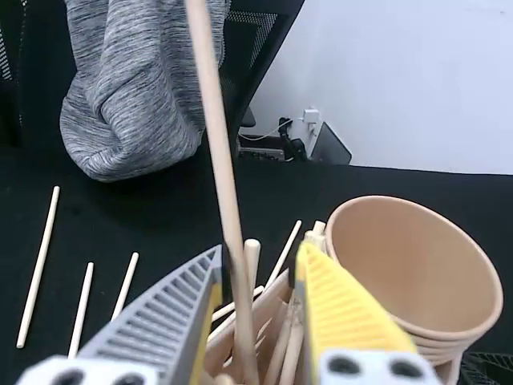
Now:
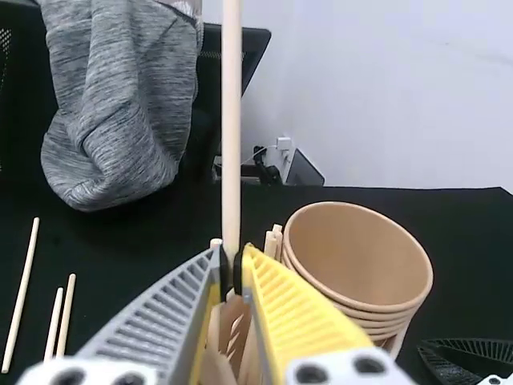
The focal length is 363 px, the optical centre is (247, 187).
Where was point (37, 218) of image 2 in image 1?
[57, 187]
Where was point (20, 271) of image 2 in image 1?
[38, 241]
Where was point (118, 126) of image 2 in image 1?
[137, 91]
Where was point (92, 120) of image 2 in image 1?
[110, 84]
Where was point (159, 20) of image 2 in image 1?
out of view
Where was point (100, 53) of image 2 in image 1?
[120, 9]
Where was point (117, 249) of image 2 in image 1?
[136, 221]
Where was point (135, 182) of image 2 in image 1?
[154, 153]
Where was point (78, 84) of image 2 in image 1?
[98, 44]
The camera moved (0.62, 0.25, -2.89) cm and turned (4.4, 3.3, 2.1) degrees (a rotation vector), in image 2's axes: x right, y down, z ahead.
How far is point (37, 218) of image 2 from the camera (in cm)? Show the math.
Match in image 1: (57, 187)
Lens distortion: small
With the camera's turn undone = (57, 187) rotated by (-4.4, -3.3, -2.1) degrees = (29, 223)
Shift in x = 29 - 37 = -8 px, too small to triangulate
Estimated depth ~ 42.1 cm
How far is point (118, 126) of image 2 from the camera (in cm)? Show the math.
Match in image 1: (137, 91)
Lens distortion: small
With the camera's turn undone = (137, 91) rotated by (-4.4, -3.3, -2.1) degrees = (113, 123)
Shift in x = 113 - 118 = -5 px, too small to triangulate
Estimated depth ~ 38.1 cm
